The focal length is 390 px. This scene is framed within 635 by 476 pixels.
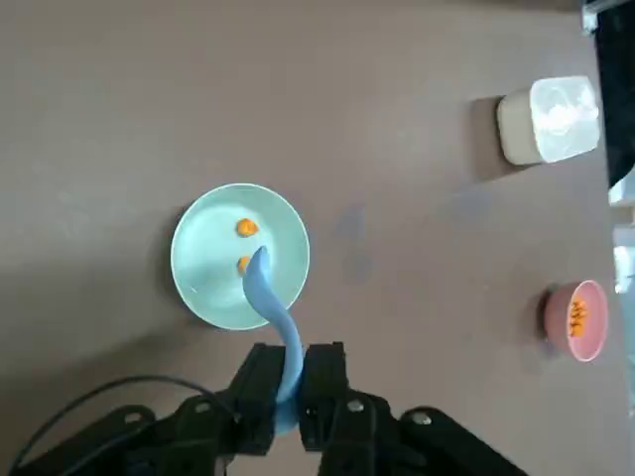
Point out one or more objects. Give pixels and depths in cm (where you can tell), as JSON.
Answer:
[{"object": "blue spoon", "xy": [271, 297]}, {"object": "mint-green bowl", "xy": [205, 288], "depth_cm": 33.7}]

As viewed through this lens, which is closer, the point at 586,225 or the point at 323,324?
the point at 323,324

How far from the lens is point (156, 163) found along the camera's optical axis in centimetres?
31.8

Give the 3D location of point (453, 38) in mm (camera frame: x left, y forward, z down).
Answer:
(-187, 533, -286)

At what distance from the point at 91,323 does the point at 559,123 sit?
0.641 metres

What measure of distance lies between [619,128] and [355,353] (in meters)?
1.286

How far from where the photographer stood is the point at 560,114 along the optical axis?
566mm

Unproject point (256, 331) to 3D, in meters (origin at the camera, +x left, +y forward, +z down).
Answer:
(0.061, 0.367, 0.086)

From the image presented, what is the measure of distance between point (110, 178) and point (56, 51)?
0.321ft

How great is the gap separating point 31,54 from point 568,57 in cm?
83.7

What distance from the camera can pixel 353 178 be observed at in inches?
17.07

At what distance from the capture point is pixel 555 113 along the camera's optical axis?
55.9cm

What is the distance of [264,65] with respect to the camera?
373 millimetres

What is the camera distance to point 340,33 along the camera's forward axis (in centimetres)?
42.5

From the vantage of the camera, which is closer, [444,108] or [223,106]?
[223,106]

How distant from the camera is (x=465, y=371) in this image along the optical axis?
54.4 centimetres

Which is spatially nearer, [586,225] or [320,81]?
[320,81]

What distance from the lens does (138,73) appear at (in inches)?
12.22
